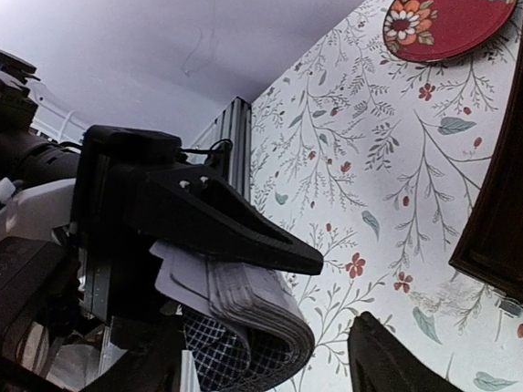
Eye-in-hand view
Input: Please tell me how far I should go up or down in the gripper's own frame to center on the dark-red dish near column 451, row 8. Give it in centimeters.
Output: 13.2 centimeters up
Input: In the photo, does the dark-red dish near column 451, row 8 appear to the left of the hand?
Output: nope
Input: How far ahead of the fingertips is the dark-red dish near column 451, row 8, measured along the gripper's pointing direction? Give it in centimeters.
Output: about 22.5 centimeters
